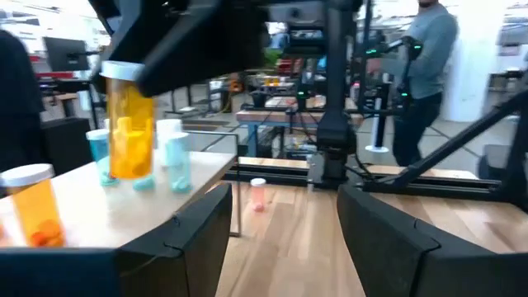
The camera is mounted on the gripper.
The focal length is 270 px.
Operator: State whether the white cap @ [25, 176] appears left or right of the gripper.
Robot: left
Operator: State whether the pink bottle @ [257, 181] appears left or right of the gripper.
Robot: left
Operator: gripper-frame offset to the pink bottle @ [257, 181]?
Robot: left by 2.7 cm / down by 18.4 cm / forward by 38.2 cm
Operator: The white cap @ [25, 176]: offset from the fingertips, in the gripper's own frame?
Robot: left by 17.4 cm / down by 2.2 cm / forward by 6.6 cm
